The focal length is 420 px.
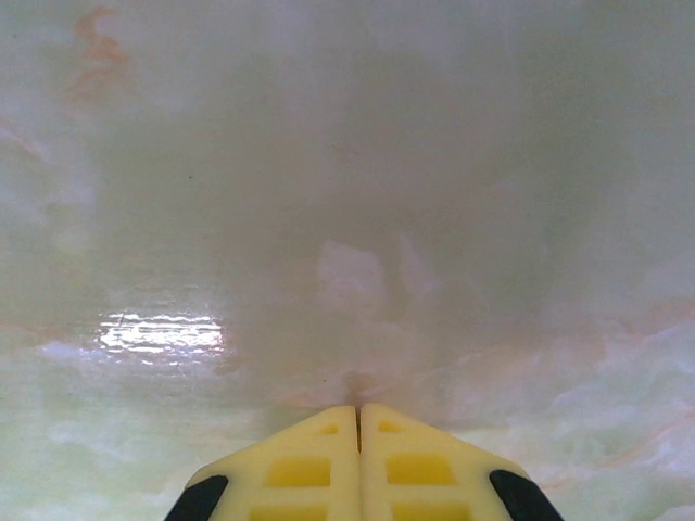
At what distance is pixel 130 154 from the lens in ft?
0.241

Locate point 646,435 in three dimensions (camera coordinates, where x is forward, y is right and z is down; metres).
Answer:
(0.099, 0.070, 0.041)

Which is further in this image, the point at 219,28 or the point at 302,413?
the point at 302,413

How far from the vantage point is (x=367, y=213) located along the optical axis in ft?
0.257

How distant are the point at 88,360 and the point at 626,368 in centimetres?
11.6

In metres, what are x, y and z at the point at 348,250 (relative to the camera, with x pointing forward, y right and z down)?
(0.081, 0.000, -0.002)

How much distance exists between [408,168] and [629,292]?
0.053 m

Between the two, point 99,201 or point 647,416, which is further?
point 647,416

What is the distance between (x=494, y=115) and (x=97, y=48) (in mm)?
67

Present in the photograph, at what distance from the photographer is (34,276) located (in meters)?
0.081

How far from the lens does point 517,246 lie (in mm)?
81

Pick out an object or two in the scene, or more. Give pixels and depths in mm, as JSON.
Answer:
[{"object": "glossy pale-green marbled tabletop", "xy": [521, 163], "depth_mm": 76}]

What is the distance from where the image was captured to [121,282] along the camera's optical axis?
0.268 feet

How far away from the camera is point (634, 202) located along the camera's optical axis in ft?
0.259

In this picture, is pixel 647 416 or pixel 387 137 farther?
pixel 647 416

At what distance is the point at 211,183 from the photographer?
0.076m

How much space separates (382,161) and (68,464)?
0.324ft

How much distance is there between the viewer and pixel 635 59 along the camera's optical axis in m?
0.070
